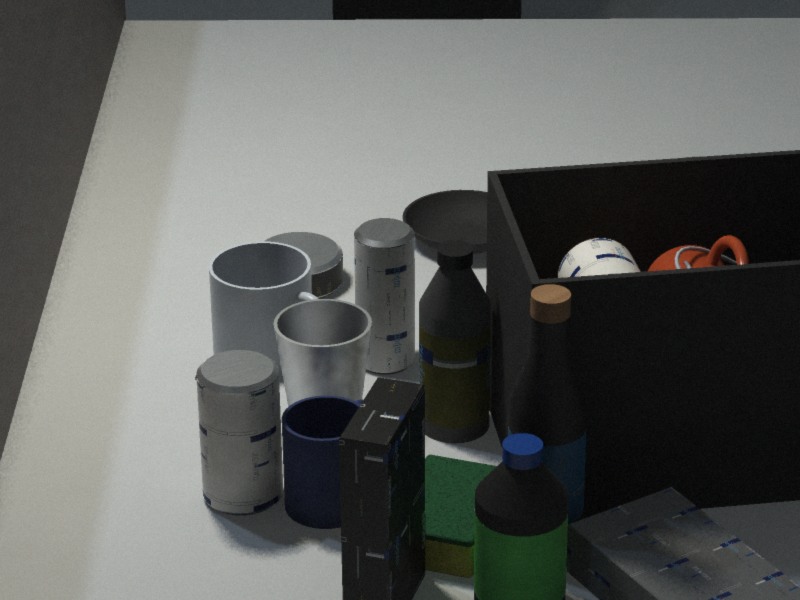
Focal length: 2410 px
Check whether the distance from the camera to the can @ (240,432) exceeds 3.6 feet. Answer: Yes.
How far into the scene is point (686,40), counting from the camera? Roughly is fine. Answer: 9 feet.
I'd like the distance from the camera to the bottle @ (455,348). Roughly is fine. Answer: 7 feet.
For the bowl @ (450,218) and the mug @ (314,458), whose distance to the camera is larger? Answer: The bowl.
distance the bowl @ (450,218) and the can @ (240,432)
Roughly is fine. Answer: 2 feet.
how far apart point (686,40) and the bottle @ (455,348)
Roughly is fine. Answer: 3 feet.
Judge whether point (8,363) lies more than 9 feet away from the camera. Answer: No.
